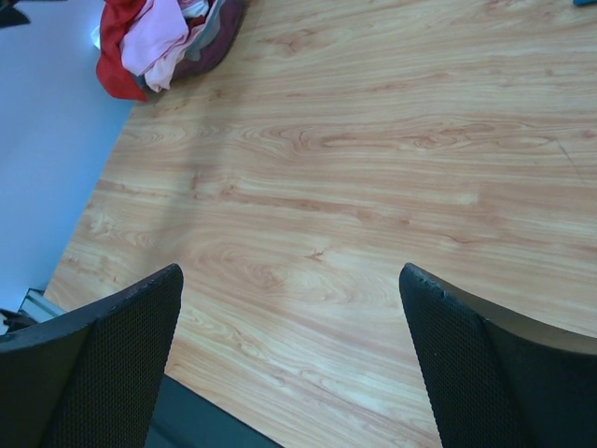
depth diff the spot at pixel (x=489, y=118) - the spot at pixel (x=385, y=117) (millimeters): -70
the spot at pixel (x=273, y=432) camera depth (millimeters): 382
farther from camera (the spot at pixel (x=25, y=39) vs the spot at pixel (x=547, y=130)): spot at pixel (x=25, y=39)
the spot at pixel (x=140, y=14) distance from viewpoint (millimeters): 652
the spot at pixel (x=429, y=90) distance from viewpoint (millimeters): 435
